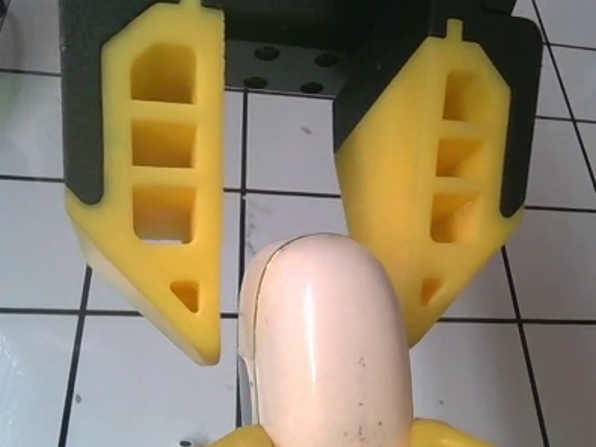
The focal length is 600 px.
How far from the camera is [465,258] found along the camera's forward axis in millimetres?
118

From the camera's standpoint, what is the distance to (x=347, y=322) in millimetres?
83

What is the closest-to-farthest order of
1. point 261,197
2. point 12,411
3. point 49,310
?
point 12,411 → point 49,310 → point 261,197

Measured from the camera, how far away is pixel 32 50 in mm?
488

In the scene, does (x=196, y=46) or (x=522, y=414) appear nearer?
(x=196, y=46)

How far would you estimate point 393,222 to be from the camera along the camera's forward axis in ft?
0.396

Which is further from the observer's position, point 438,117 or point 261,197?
point 261,197

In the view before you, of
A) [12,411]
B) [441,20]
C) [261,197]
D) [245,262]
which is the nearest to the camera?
[441,20]

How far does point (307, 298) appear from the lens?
0.085 m

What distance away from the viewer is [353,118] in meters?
0.142

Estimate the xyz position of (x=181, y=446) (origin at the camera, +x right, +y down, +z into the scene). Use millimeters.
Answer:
(-68, 130, 348)

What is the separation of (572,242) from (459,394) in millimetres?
169

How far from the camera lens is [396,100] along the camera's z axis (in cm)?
12.4

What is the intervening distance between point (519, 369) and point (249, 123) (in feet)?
0.904

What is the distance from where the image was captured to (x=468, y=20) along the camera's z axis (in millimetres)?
115

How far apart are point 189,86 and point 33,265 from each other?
1.079 feet

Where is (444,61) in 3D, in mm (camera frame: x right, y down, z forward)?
(28, -31, 114)

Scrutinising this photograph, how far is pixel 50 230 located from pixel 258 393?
35.7cm

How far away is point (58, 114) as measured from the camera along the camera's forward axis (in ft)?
1.509

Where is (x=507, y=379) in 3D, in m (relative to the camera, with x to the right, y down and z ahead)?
(0.144, 0.107, 0.398)

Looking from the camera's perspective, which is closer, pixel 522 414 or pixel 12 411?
pixel 12 411

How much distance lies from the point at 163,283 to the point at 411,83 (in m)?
0.061

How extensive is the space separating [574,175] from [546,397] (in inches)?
8.11
